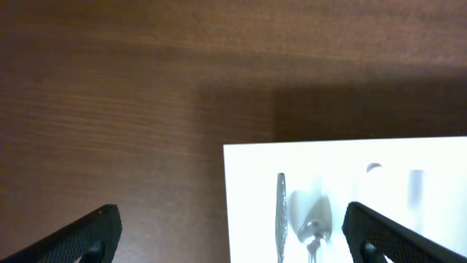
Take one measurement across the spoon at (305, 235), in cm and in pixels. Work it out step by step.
True span ≈ 2.2 cm
Edges: (298, 231), (320, 244)
Apparent span = √((320 − 298)² + (244 − 231)²) = 26 px
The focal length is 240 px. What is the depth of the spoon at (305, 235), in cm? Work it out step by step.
Distance from the camera = focal length × true span ÷ apparent span = 240 × 2.2 ÷ 26 = 20.3 cm
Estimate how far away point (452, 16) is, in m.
0.185
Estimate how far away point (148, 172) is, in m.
0.228
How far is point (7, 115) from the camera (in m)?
0.241
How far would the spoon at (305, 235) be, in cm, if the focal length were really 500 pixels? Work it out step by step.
Distance from the camera = focal length × true span ÷ apparent span = 500 × 2.2 ÷ 26 = 42.3 cm
